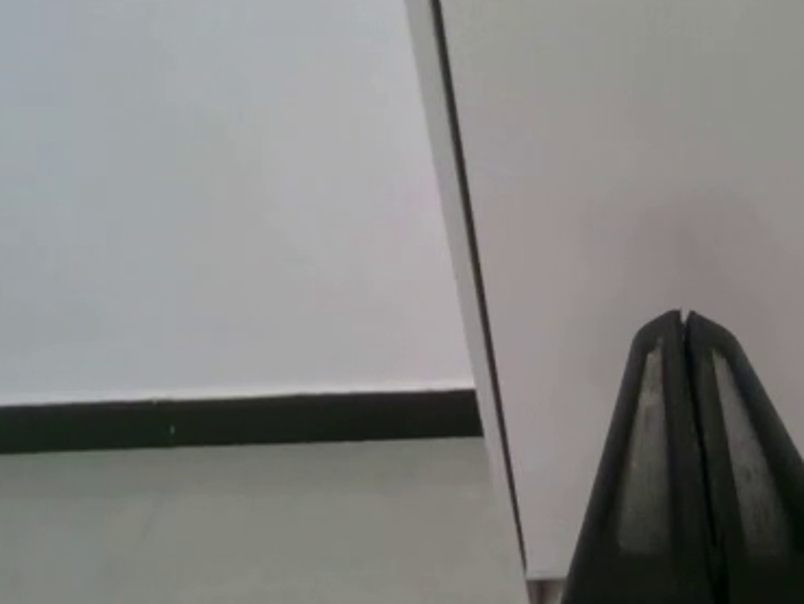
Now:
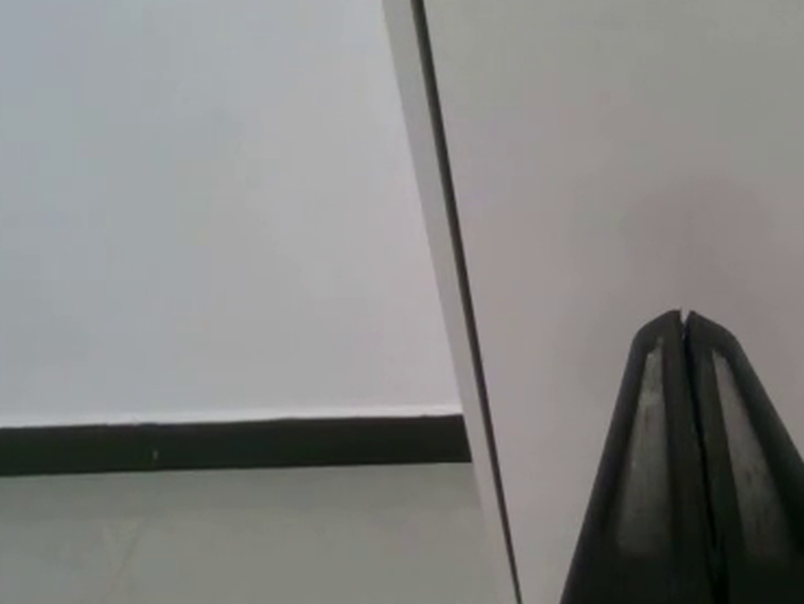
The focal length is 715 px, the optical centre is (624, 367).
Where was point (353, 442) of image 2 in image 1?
[361, 417]
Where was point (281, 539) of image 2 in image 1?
[293, 510]
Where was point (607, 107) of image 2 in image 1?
[601, 67]
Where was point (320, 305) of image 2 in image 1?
[330, 282]
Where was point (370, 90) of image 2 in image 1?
[378, 73]
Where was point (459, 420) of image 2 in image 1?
[472, 396]
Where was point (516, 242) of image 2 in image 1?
[520, 192]
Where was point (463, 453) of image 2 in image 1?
[467, 427]
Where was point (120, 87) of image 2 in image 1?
[142, 73]
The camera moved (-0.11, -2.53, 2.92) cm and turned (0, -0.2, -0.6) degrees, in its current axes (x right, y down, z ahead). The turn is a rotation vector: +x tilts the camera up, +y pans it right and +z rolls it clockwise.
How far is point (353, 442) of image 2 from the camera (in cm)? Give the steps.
Same point in image 1: (361, 417)
Lens distortion: small
Without the rotation = (361, 417) rotated by (0, 0.2, 0.6) degrees = (363, 414)
Disparity in y = 414 − 442 = -28 px
Pixels from centre = 414 − 367 = 47 px
Depth = (focal length × move down − pixels from centre × move ahead) ÷ disparity = (715 × (-2.53) − 47 × 2.92) ÷ (-28) = (-1808.95 − 137.24) ÷ (-28) = -1946.19 ÷ (-28) = 69.5 cm
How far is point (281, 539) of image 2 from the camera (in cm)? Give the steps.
Same point in image 1: (293, 510)
Lens distortion: small
Without the rotation = (293, 510) rotated by (0, 0.2, 0.6) degrees = (295, 506)
Disparity in y = 506 − 539 = -33 px
Pixels from centre = 506 − 367 = 139 px
Depth = (focal length × move down − pixels from centre × move ahead) ÷ disparity = (715 × (-2.53) − 139 × 2.92) ÷ (-33) = (-1808.95 − 405.88) ÷ (-33) = -2214.83 ÷ (-33) = 67.1 cm
